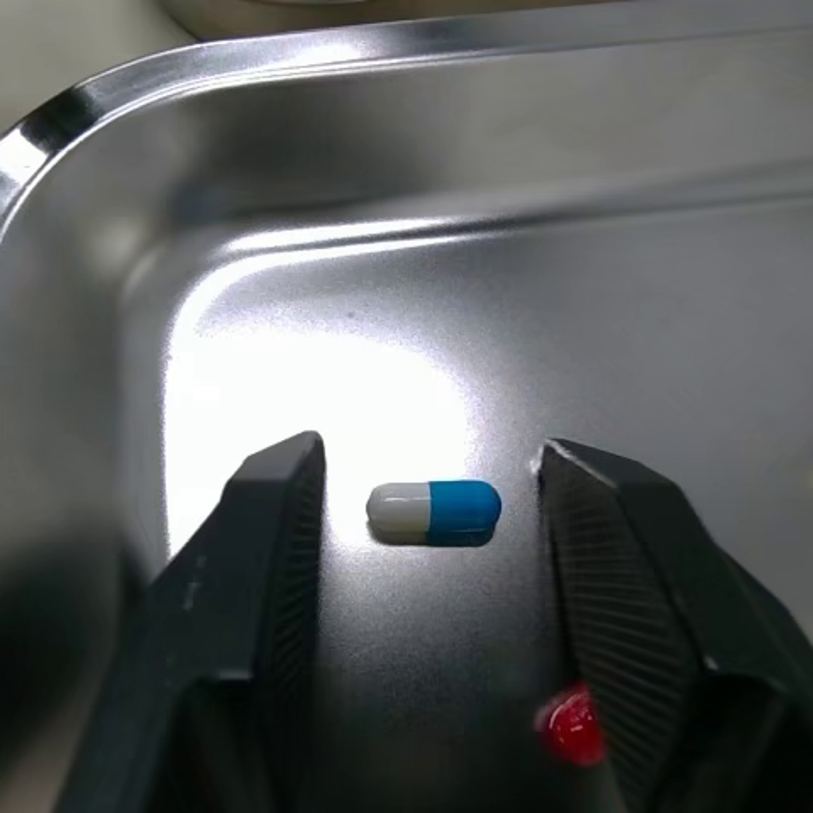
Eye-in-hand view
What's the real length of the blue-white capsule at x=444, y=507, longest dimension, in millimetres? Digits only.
21

